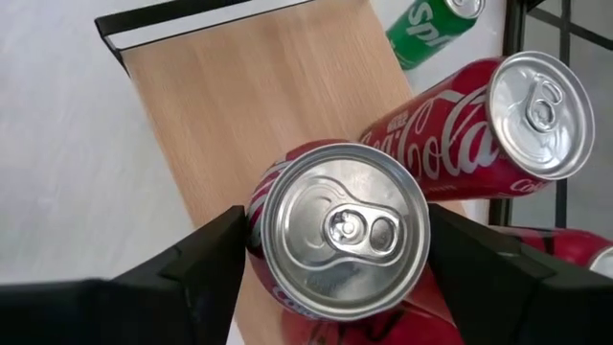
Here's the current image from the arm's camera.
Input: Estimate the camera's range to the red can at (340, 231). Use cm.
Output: 9.9
